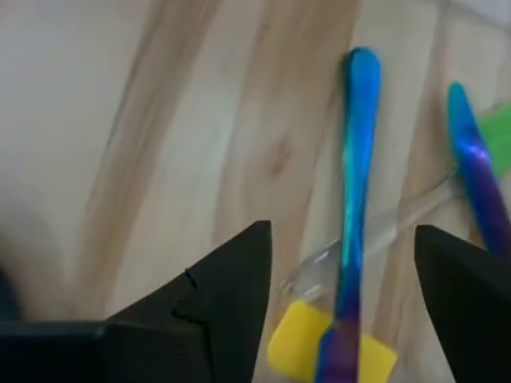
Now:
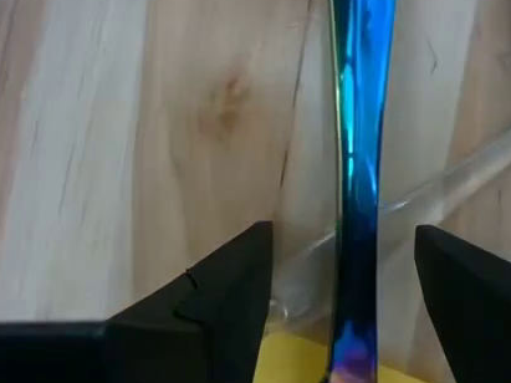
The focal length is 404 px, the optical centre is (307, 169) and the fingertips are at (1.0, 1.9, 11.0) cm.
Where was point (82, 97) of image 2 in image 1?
[195, 149]
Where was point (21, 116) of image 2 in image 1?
[157, 157]
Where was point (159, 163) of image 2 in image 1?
[235, 194]
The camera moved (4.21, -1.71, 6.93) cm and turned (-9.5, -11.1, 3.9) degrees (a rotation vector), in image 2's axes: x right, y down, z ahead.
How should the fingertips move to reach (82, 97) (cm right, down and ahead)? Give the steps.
In image 1: (195, 149)
Lens distortion: small
With the camera's turn undone = (195, 149) rotated by (9.5, 11.1, -3.9) degrees = (271, 87)
Parallax in x = 271 - 82 = 189 px
Pixels from centre = 271 - 307 = -36 px
Depth = (focal length × move right - pixels from centre × move ahead) / parallax = (404 × 4.21 - (-36) × 6.93) / 189 = (1700.84 - (-249.48)) / 189 = 1950.32 / 189 = 10.3 cm
Right of the camera = (x - centre x) × depth / focal length = (82 - 307) × 10.3 / 404 = -5.7 cm
Down from the camera = (y - centre y) × depth / focal length = (97 - 169) × 10.3 / 404 = -1.8 cm
From the fingertips = (right, down, depth) - fingertips = (-5.7, -1.8, 10.3) - (1.0, 1.9, 11.0) = (-6.7, -3.7, -0.7) cm
Between the fingers? no
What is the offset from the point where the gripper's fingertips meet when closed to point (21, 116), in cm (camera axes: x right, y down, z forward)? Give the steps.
In image 1: (157, 157)
Lens distortion: small
With the camera's turn undone = (157, 157) rotated by (9.5, 11.1, -3.9) degrees = (237, 99)
Parallax in x = 237 - 21 = 216 px
Pixels from centre = 237 - 307 = -70 px
Depth = (focal length × move right - pixels from centre × move ahead) / parallax = (404 × 4.21 - (-70) × 6.93) / 216 = (1700.84 - (-485.1)) / 216 = 2185.94 / 216 = 10.1 cm
Right of the camera = (x - centre x) × depth / focal length = (21 - 307) × 10.1 / 404 = -7.1 cm
Down from the camera = (y - centre y) × depth / focal length = (116 - 169) × 10.1 / 404 = -1.3 cm
From the fingertips = (right, down, depth) - fingertips = (-7.1, -1.3, 10.1) - (1.0, 1.9, 11.0) = (-8.1, -3.2, -0.9) cm
Between the fingers? no
